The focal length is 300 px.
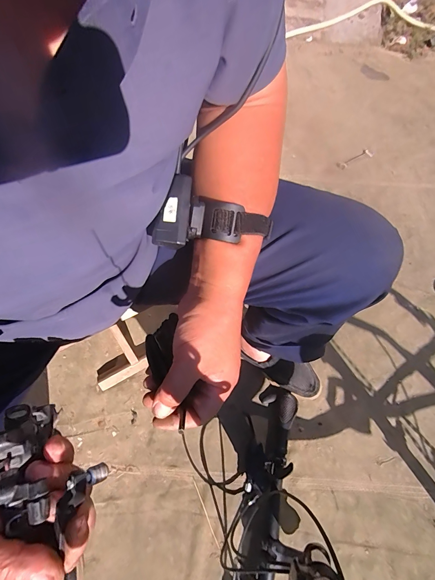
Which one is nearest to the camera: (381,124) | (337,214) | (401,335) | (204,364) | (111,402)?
(204,364)

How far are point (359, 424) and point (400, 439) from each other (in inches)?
3.52

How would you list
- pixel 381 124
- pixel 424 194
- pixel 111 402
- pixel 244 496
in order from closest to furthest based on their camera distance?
pixel 244 496
pixel 111 402
pixel 424 194
pixel 381 124

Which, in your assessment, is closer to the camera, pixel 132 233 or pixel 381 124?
pixel 132 233

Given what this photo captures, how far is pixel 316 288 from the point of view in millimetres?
326

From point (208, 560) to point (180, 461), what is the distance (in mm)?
175

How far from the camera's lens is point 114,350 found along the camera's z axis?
0.739m

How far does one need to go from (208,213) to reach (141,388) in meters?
0.535

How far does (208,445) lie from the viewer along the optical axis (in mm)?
649

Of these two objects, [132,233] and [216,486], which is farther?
[216,486]

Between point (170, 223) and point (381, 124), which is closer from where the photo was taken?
point (170, 223)

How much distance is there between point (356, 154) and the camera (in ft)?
3.615

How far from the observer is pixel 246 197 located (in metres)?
0.287

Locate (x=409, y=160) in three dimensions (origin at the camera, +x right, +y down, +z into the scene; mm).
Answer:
(685, -462, 1064)

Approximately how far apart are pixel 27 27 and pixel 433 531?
896 mm

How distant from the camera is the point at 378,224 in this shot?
325mm

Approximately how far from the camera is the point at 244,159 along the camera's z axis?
0.296 metres

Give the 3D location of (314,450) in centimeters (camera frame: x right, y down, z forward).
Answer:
(21.0, 34.9, 64.7)

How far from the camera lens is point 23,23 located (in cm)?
13.3

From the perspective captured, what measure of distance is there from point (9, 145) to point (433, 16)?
2381 millimetres

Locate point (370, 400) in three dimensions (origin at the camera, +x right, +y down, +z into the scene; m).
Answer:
(0.356, 0.257, 0.694)

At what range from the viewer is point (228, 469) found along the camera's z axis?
0.630m

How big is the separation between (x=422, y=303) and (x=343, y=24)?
147.6cm
